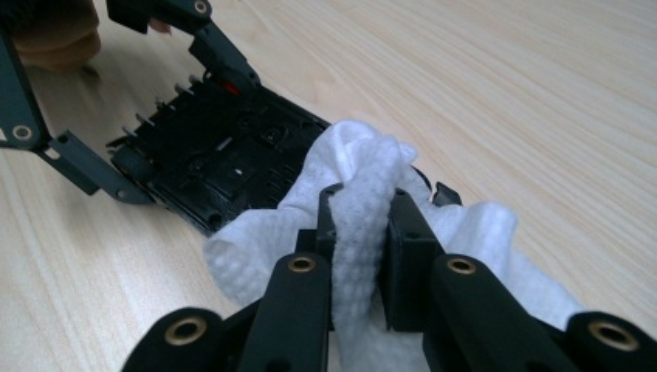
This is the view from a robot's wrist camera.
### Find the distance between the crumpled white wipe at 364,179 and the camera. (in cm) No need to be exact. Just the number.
8

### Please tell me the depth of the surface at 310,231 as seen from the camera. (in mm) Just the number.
84

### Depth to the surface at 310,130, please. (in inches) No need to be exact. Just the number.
6

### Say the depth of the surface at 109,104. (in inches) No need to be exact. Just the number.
8

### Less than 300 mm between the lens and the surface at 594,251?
Yes

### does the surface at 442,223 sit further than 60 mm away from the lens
Yes

